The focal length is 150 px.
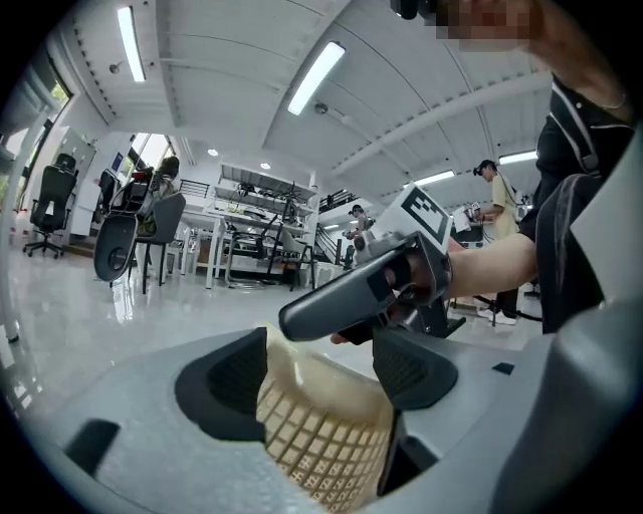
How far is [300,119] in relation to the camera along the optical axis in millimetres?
2227

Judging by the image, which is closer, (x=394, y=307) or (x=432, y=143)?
(x=394, y=307)

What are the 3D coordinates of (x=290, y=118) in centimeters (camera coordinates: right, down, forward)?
(-54.3, -246.7, 221.4)

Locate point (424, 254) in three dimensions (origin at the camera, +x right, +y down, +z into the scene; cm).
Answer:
(8.4, 0.1, 10.9)

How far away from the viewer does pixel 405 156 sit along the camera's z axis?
2731 millimetres

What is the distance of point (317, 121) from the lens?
2252mm

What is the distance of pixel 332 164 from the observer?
3.518 m

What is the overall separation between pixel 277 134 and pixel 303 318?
3.653 m

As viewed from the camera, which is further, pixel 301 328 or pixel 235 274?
pixel 235 274

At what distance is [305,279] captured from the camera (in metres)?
2.481

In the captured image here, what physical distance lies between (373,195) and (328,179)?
5.676 ft

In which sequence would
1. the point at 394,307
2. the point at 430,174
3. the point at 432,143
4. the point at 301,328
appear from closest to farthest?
1. the point at 301,328
2. the point at 394,307
3. the point at 432,143
4. the point at 430,174

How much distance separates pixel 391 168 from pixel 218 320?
425.3 cm

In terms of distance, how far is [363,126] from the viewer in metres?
2.227

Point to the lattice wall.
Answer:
(323, 423)

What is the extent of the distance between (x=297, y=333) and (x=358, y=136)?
11.227ft

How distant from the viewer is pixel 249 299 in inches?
50.18

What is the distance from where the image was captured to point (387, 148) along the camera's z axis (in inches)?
102.15
